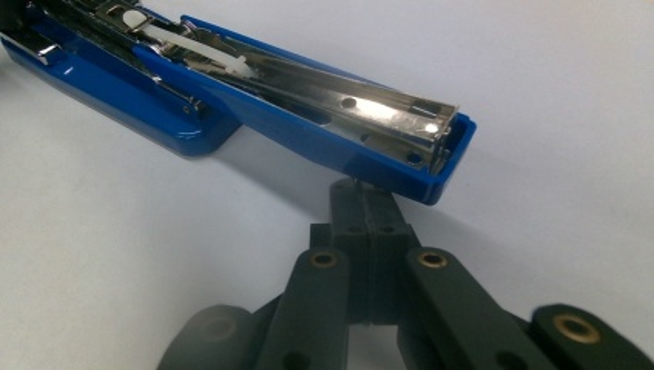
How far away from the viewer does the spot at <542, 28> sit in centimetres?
Depth: 17.0 cm.

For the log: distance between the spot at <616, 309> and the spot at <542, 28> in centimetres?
~13.9 cm

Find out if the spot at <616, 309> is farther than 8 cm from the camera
Yes.

